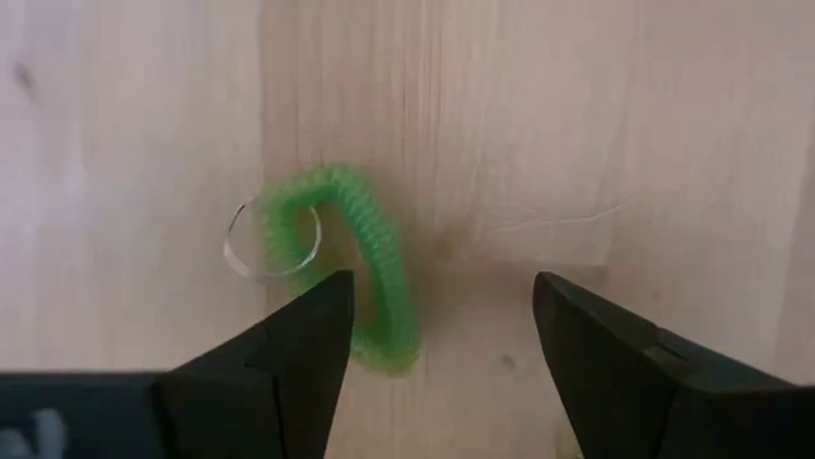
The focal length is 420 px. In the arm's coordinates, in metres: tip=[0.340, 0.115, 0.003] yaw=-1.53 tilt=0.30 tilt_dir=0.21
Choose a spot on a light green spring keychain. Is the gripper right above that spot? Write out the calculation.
Light green spring keychain: pixel (381, 276)
Going straight down, the gripper lands at: (446, 295)
Error right in the image ≈ -0.018 m
Error up in the image ≈ 0.006 m
Image right, in the arm's axes = (cos(yaw), sin(yaw)) = (cos(-1.53), sin(-1.53)) = (0.041, -0.999)
Image up, in the arm's axes = (-sin(yaw), cos(yaw)) = (0.999, 0.041)
Move = error right · image right + error up · image up = -0.018 · (0.041, -0.999) + 0.006 · (0.999, 0.041) = (0.005, 0.018) m
Goal = tip + move = (0.340, 0.115) + (0.005, 0.018) = (0.345, 0.133) m
Length of the move = √(0.005² + 0.018²) = 0.019 m
Lined up (within 0.02 m)? 0.019 < 0.02, so yes
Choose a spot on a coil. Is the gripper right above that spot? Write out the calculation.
Coil: pixel (387, 324)
Going straight down, the gripper lands at: (446, 295)
Error right in the image ≈ -0.016 m
Error up in the image ≈ -0.007 m
Image right, in the arm's axes = (cos(yaw), sin(yaw)) = (cos(-1.53), sin(-1.53)) = (0.041, -0.999)
Image up, in the arm's axes = (-sin(yaw), cos(yaw)) = (0.999, 0.041)
Move = error right · image right + error up · image up = -0.016 · (0.041, -0.999) + (-0.007) · (0.999, 0.041) = (-0.008, 0.016) m
Goal = tip + move = (0.340, 0.115) + (-0.008, 0.016) = (0.332, 0.131) m
Length of the move = √((-0.008)² + 0.016²) = 0.018 m
Lined up (within 0.02 m)? 0.018 < 0.02, so yes
